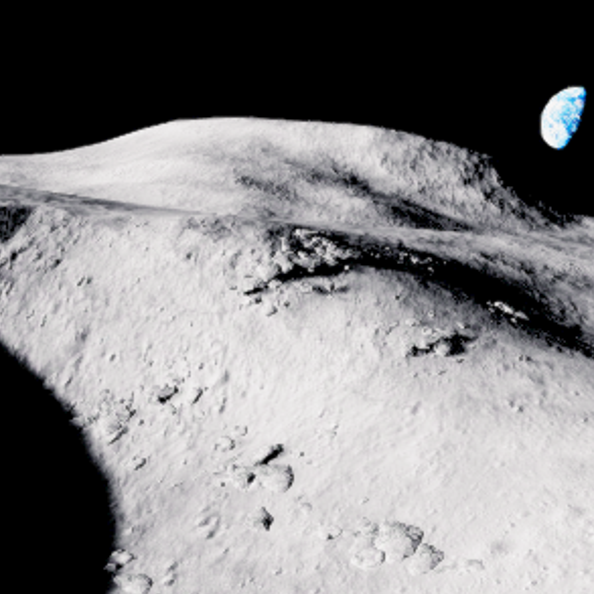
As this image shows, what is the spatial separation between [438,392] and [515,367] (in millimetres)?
5879

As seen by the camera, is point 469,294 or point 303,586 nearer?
point 303,586

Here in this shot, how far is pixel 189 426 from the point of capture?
123ft

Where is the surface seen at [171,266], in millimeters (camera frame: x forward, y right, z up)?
(49789, -8441, 1752)

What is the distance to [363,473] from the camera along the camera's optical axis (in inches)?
1196

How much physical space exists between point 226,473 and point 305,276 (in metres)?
18.9

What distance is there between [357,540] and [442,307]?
2416cm

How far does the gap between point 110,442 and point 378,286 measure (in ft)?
69.1

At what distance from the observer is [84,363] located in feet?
141

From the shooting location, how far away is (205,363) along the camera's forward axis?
137 feet

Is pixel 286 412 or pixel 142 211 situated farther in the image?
pixel 142 211

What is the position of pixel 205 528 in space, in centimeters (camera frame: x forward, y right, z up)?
(2924, -408, -1041)

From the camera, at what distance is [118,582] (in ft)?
86.9

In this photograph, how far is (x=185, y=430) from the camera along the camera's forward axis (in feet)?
122

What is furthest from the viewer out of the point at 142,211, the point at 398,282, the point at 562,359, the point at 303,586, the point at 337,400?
the point at 142,211

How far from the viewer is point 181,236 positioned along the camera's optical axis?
5320cm

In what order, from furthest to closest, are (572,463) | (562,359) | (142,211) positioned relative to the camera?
(142,211), (562,359), (572,463)

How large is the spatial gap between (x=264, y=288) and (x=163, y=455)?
1528 centimetres

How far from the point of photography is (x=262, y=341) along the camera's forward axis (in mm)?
42964

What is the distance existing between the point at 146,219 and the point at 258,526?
108ft

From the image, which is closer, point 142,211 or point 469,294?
point 469,294

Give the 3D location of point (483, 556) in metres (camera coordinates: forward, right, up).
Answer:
(21.38, 6.55, -9.24)

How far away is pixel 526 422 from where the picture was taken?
30.7m
